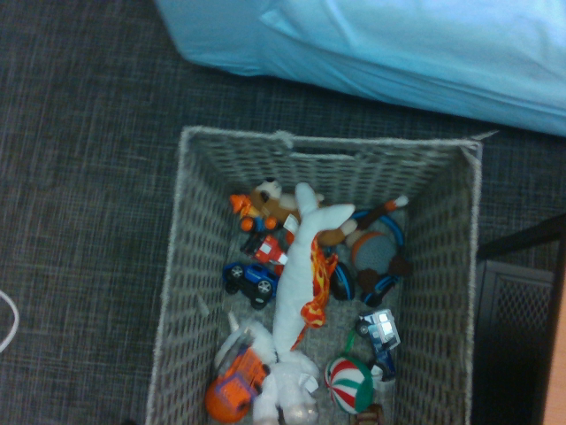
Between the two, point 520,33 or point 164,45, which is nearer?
point 520,33

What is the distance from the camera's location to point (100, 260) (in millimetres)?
1001

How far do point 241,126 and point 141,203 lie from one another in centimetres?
23.9

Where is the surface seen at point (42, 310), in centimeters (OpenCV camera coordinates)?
(-44.5, 18.9, 99.6)

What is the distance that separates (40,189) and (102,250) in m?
0.17

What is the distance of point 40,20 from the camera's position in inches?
42.45

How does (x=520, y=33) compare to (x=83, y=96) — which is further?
(x=83, y=96)

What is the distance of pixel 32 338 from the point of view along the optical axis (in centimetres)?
99.0

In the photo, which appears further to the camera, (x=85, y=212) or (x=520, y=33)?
(x=85, y=212)

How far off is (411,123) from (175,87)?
0.46 m

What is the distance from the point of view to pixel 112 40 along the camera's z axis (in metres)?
1.06

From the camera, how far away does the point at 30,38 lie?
107.4 centimetres

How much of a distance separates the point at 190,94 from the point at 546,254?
715 mm

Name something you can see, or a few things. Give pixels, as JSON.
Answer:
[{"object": "toy car", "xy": [233, 391]}, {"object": "basket", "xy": [180, 274]}]

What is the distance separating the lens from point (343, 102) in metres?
1.01

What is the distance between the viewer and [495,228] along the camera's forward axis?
0.96 m

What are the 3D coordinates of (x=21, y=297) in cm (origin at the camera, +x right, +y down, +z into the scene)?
(-48.6, 16.6, 100.2)

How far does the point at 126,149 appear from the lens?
1029 millimetres
